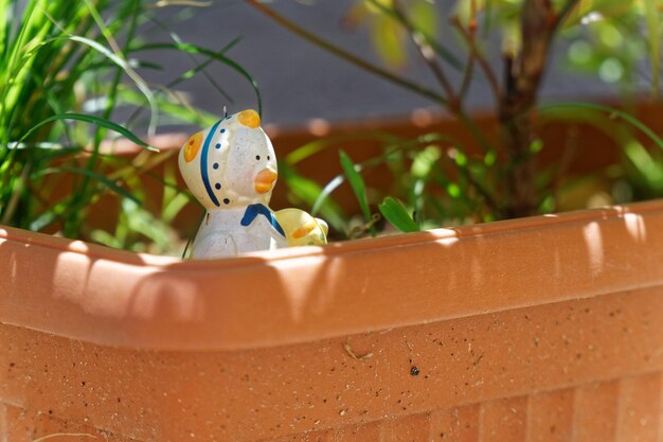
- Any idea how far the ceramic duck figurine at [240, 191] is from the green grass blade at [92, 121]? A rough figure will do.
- The ceramic duck figurine at [240, 191] and the green grass blade at [92, 121] sit about 8 centimeters from each other.
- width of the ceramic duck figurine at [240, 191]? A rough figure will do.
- Measured across, the ceramic duck figurine at [240, 191] comes to 6 centimeters.
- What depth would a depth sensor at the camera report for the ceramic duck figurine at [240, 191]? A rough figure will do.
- Seen from the camera, the ceramic duck figurine at [240, 191] lies at a depth of 73 centimeters.
